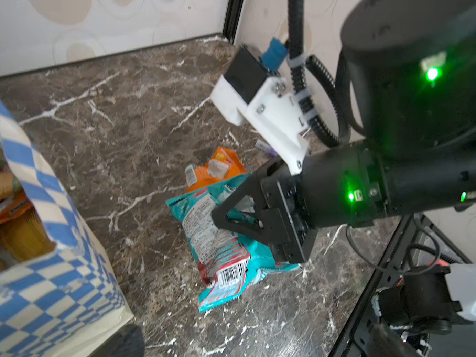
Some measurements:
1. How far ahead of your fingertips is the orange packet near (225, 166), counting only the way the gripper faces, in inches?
13.2
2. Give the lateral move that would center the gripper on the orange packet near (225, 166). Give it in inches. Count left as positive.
2.1
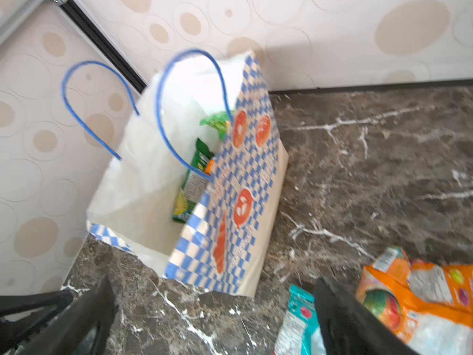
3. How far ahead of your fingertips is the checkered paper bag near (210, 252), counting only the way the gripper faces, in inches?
4.6
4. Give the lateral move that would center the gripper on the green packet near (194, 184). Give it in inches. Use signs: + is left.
1.7
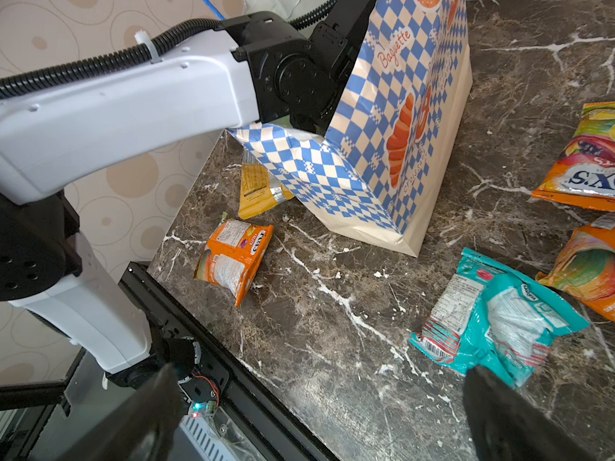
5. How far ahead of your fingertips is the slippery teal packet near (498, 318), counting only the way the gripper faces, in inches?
7.1
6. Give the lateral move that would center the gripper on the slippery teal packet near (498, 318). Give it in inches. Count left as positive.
-7.4
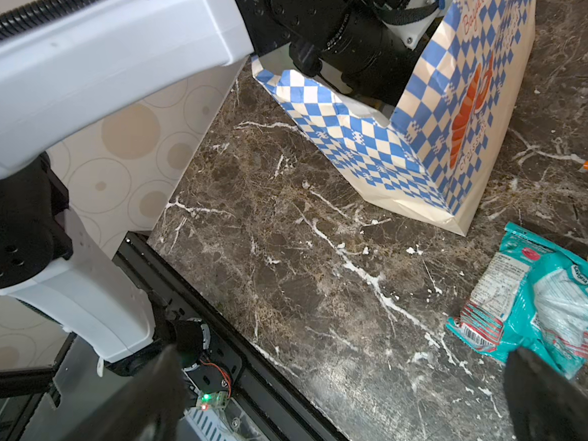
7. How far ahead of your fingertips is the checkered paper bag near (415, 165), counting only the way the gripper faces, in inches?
6.0
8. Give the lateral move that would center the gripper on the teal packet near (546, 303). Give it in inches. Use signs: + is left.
-7.6
